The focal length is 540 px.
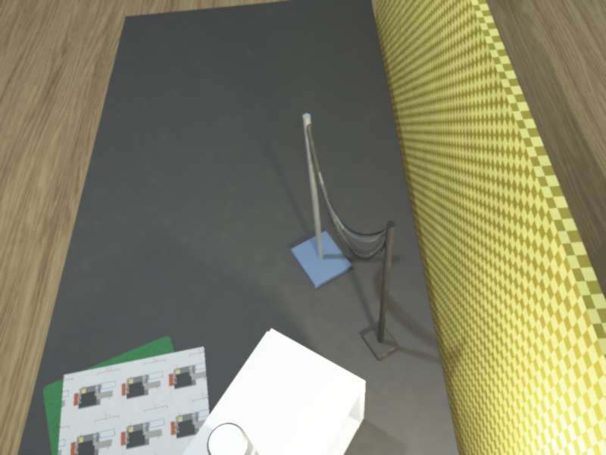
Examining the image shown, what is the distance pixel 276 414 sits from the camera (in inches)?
33.40

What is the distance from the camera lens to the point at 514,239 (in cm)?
67.9

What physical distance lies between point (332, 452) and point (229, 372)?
265 millimetres

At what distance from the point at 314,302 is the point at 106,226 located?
22.41 inches

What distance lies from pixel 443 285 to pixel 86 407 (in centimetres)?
76.9

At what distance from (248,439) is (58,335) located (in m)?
0.67

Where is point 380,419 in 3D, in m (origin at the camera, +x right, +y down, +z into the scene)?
(0.149, 0.368, 1.037)

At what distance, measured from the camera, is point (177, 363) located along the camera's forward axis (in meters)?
1.13

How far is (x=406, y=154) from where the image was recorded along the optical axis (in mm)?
1482

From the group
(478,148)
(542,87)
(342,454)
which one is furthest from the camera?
(542,87)

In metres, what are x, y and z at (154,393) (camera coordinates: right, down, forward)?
(-0.302, 0.336, 1.099)

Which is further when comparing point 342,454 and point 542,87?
point 542,87

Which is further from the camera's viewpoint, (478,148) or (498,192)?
(478,148)

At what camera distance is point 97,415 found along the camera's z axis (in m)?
1.08

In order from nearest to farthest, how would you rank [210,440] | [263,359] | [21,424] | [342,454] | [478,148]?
[210,440], [478,148], [263,359], [342,454], [21,424]

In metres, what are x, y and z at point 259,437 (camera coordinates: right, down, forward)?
(-0.067, 0.322, 0.830)

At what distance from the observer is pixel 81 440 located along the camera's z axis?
1.06m

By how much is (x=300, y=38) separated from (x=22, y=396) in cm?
149.1

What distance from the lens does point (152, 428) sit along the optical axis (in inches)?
41.69

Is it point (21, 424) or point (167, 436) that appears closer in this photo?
point (167, 436)

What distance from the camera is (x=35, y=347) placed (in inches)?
75.08

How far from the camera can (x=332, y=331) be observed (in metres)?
1.15

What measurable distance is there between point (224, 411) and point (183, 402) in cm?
26.0
